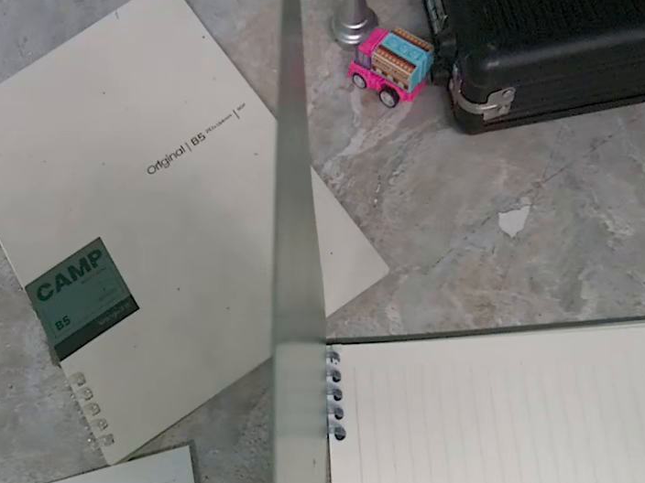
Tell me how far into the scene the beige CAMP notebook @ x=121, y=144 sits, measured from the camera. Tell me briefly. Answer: The depth is 403 mm.
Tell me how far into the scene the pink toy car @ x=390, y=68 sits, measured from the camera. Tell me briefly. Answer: The depth is 367 mm.
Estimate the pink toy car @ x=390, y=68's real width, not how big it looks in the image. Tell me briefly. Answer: The pink toy car @ x=390, y=68: about 47 mm.
